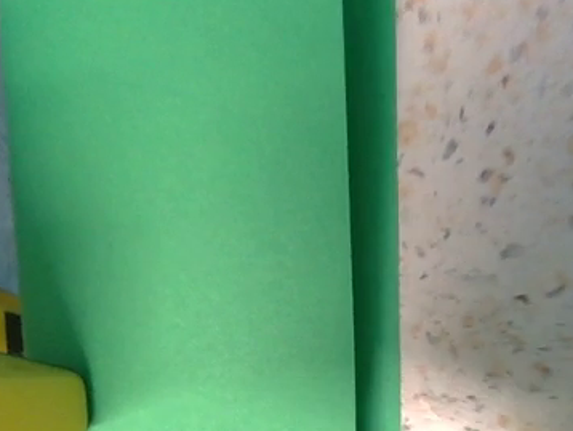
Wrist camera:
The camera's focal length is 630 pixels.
1. Work out whether point (x=306, y=80) or point (x=84, y=229) is the more distant one. Reply in plain English.
That's point (x=84, y=229).
2. What's the distance to point (x=482, y=28) from the camera position in millimetres? No need to be exact. Reply in plain English.
Maybe 106 mm.
3. Checking: how far is point (x=367, y=340) from my camera right now in millimetres? No need to be exact. Reply in plain English.
Around 118 mm.
4. What's the as-the-crow-flies distance from point (x=175, y=282) to point (x=482, y=28) in millimetres? No need to be exact. Reply in plain English.
Estimated: 74 mm.
5. Find the depth of point (x=463, y=420). (Unit: millimetres) No need to be exact. Reply in plain English.
109 mm from the camera.
6. What is the depth value of point (x=175, y=282) in millimetres? No need to be exact. Reply in plain English.
It's 127 mm away.
7. Depth to point (x=162, y=308), please. (Unit: millimetres) No need to be exact. Reply in plain English.
I'd say 129 mm.
